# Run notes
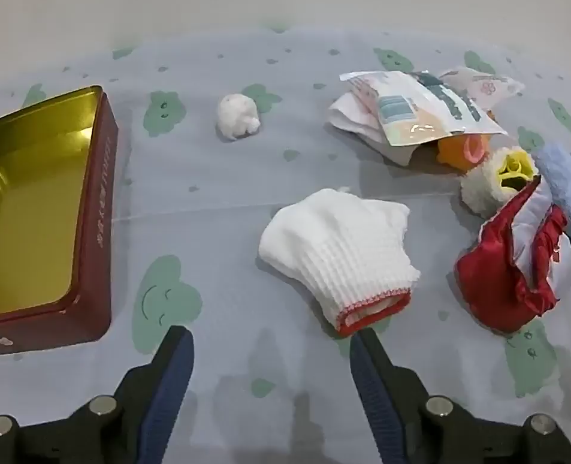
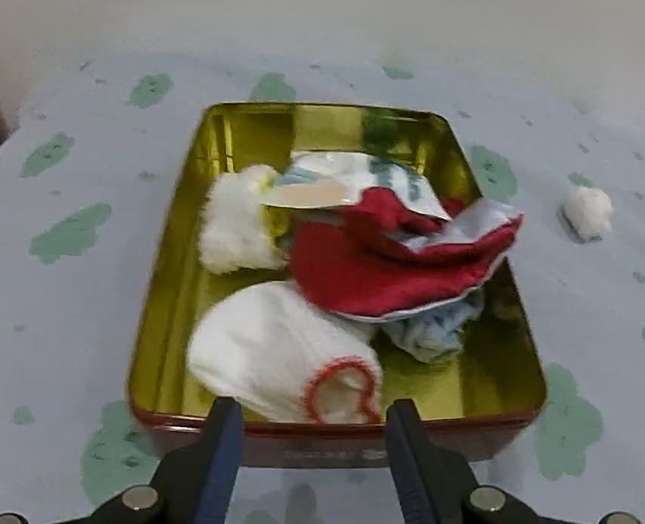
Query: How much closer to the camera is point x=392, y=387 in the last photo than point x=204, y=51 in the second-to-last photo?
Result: 181 mm
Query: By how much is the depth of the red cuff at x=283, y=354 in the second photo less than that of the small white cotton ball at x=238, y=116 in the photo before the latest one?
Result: 113 mm
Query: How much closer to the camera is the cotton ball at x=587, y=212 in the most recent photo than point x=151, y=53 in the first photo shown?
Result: 104 mm
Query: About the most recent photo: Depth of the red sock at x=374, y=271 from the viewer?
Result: approx. 201 mm
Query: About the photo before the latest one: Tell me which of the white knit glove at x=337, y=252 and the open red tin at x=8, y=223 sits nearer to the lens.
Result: the white knit glove
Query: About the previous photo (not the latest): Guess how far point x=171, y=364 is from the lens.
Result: approx. 93 mm
